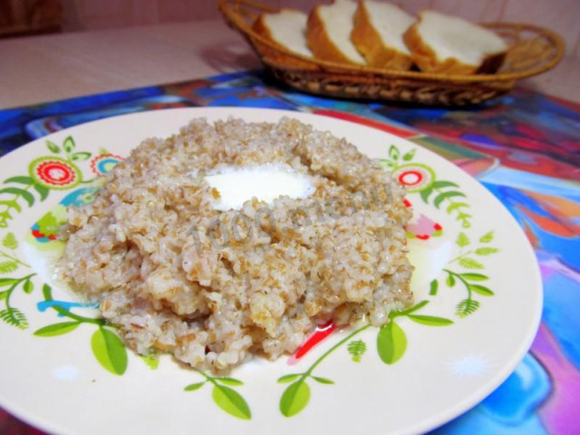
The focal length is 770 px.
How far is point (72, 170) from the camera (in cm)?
41.7
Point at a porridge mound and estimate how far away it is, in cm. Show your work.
Location: (239, 251)
Opposite edges: (62, 259), (402, 232)
Span in the image = sqrt((402 - 62)^2 + (259 - 232)^2) = 341 px
Actual span: about 15.7 cm
Distance = focal length * actual span / span in the image = 770 * 15.7 / 341 = 35.5 cm
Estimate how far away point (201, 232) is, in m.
0.345
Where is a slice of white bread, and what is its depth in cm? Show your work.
Location: (453, 45)
Opposite edges: (404, 34), (504, 56)
Span in the image = sqrt((504 - 404)^2 + (56 - 34)^2) = 102 px
Actual span: about 8.1 cm
Distance = focal length * actual span / span in the image = 770 * 8.1 / 102 = 61.1 cm
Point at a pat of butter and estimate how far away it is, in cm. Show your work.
Location: (257, 185)
Opposite edges: (209, 185), (312, 181)
Span in the image = sqrt((312 - 209)^2 + (185 - 181)^2) = 103 px
Actual span: about 5.1 cm
Distance = focal length * actual span / span in the image = 770 * 5.1 / 103 = 38.1 cm
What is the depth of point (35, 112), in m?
0.533
